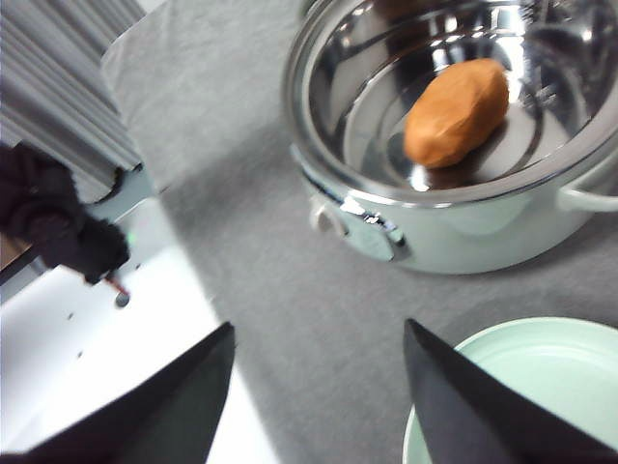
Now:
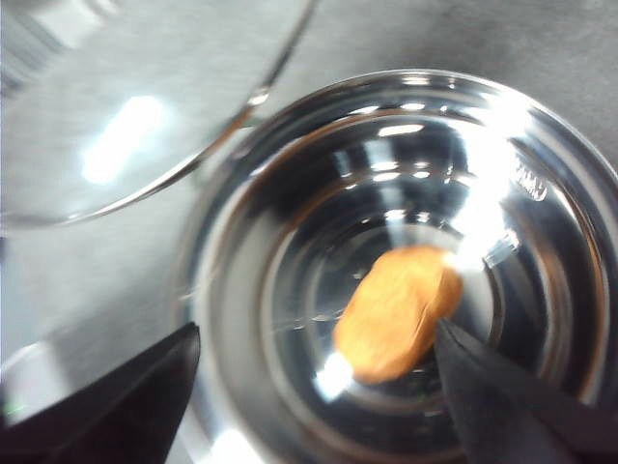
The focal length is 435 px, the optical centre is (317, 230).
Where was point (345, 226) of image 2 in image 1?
[413, 81]
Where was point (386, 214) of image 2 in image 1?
hidden
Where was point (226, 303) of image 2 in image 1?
[321, 107]
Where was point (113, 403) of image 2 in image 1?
on the gripper
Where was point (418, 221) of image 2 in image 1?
hidden
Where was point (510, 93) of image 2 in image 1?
out of view
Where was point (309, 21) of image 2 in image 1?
out of view
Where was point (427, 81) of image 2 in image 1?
out of view
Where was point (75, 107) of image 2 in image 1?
[189, 31]
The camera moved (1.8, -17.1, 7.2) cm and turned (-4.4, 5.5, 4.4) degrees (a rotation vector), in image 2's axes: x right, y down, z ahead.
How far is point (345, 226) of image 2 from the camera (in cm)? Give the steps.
In image 1: (413, 81)
Lens distortion: small
Corrected for the turn = (413, 81) rotated by (4.4, -5.5, -4.4) degrees = (359, 40)
Parallax in y = 40 − 226 = -186 px
Pixels from centre = 40 − 230 = -190 px
Depth = (focal length × move down − pixels from centre × move ahead) / parallax = (435 × (-17.1) − (-190) × 7.2) / (-186) = (-7438.5 − (-1368)) / (-186) = -6070.5 / (-186) = 32.6 cm
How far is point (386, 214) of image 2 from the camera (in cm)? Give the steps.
In image 1: hidden, so can't triangulate
Depth by eye ≈ 32.2 cm
